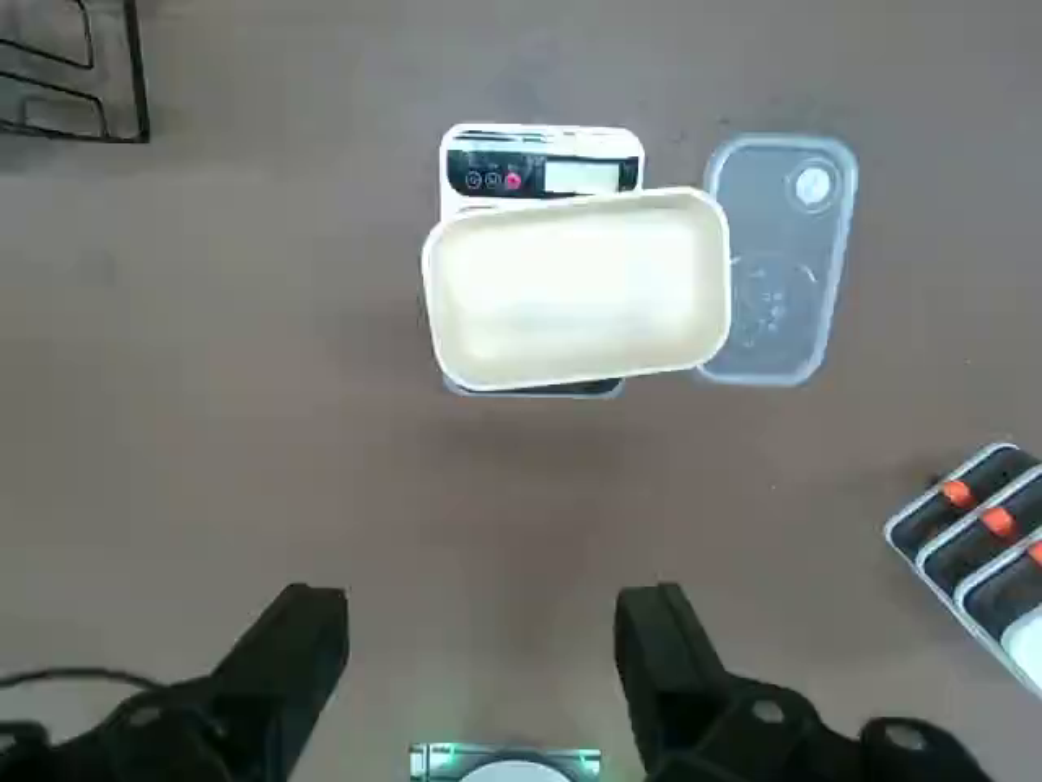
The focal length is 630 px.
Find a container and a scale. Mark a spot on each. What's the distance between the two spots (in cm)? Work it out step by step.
Container: pixel (603, 285), depth ≈ 45.8 cm
Scale: pixel (494, 166), depth ≈ 45.9 cm
Difference across the image ≈ 11.8 cm
Depth difference = 45.9 - 45.8 = 0.1 cm
Total distance = sqrt(difference across the image^2 + depth difference^2) = sqrt(11.8^2 + 0.1^2) = 11.8 cm
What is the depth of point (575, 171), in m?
0.460
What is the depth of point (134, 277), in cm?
50.0
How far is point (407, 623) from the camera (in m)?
0.599
